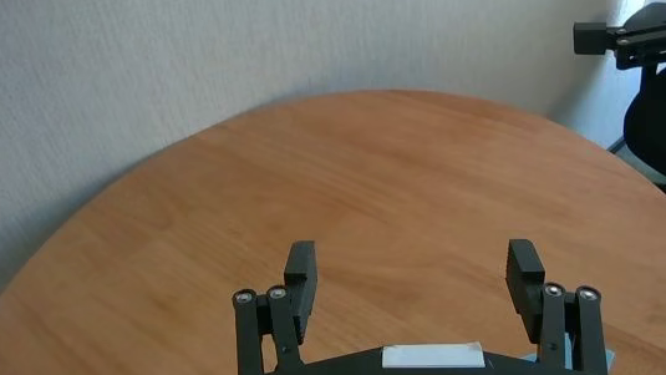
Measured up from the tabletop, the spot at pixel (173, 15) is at 14cm.
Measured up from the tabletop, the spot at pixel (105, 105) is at 8cm.
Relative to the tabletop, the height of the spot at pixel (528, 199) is 0cm.
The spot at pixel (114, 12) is 17cm above the tabletop.
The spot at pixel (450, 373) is 23cm above the tabletop.
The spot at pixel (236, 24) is 11cm above the tabletop.
